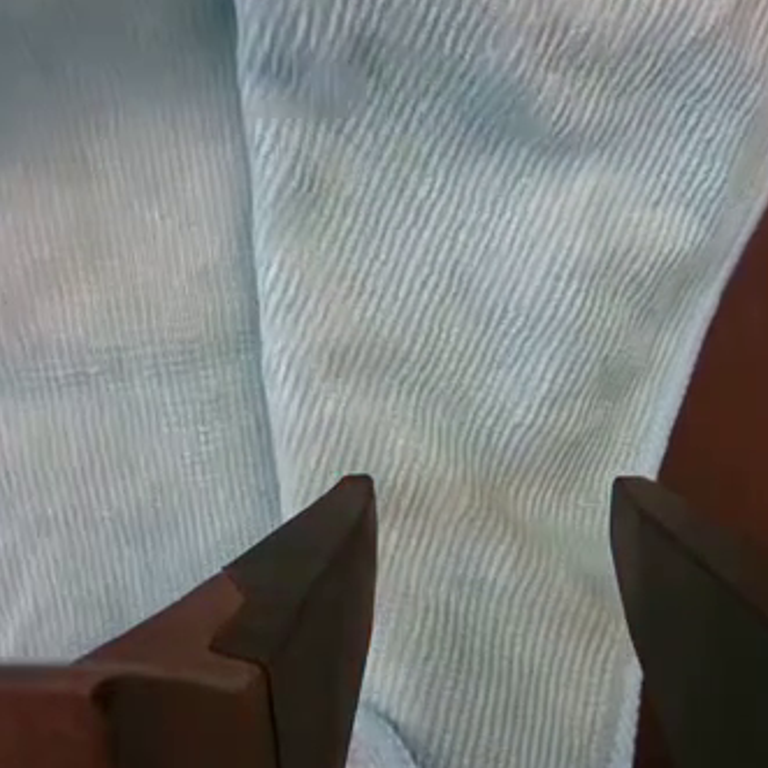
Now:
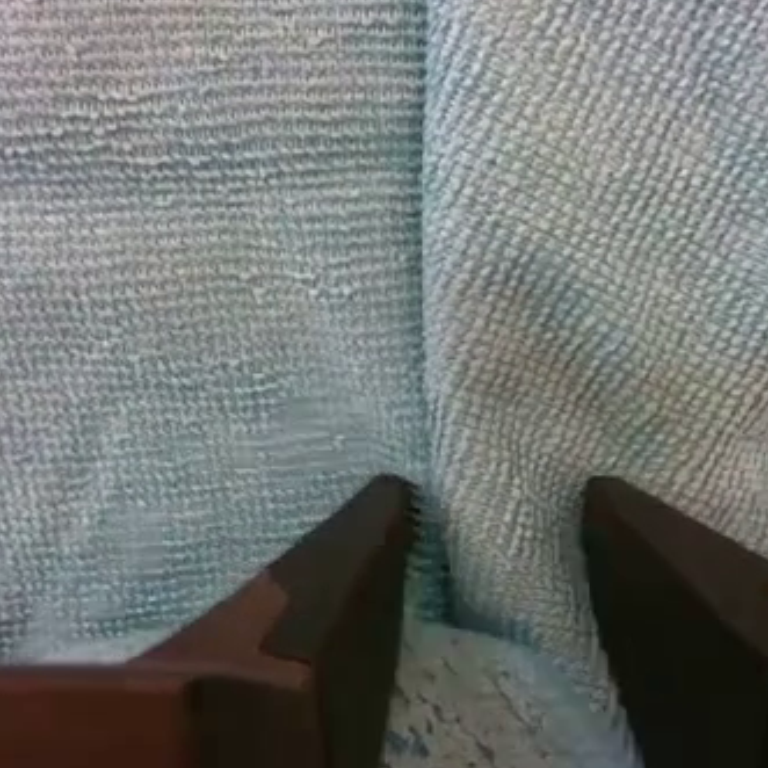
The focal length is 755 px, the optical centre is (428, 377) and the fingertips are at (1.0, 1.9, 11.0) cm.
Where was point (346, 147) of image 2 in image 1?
[205, 351]
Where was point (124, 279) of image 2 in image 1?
[41, 455]
